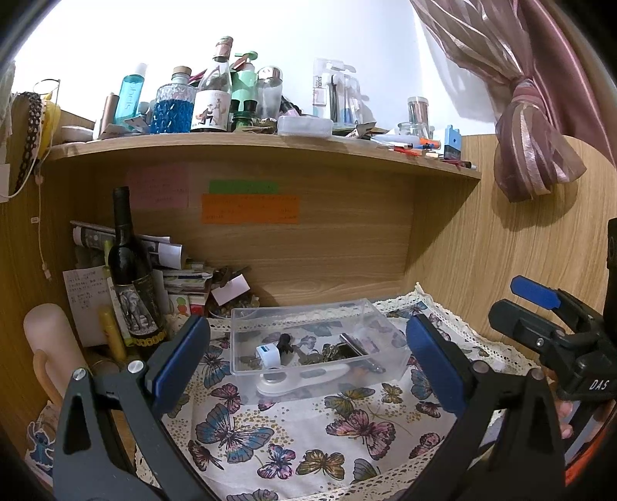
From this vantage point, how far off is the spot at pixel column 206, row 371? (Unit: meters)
Approx. 0.315 meters
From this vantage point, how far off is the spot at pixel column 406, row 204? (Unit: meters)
Approx. 0.591 meters
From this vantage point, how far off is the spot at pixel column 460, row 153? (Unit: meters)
Approx. 0.415 meters
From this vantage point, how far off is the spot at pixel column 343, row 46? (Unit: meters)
Approx. 0.438 meters
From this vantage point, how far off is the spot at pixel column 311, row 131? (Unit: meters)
Approx. 0.248 meters
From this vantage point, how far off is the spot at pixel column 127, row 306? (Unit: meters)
Approx. 0.265 meters
